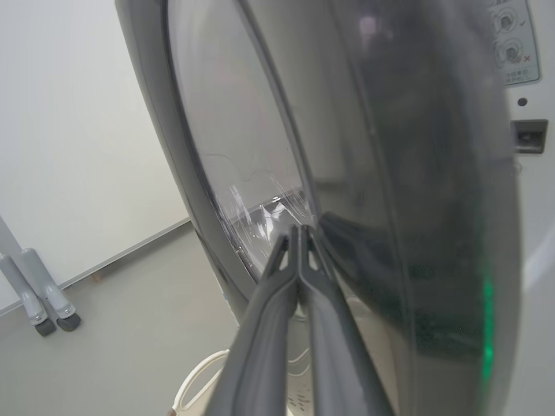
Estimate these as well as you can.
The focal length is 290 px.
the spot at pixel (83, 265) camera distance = 105 centimeters
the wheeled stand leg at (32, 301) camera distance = 92 centimeters
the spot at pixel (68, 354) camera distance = 80 centimeters
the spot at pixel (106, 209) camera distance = 106 centimeters
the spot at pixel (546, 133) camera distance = 17 centimeters
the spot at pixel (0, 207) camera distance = 86 centimeters
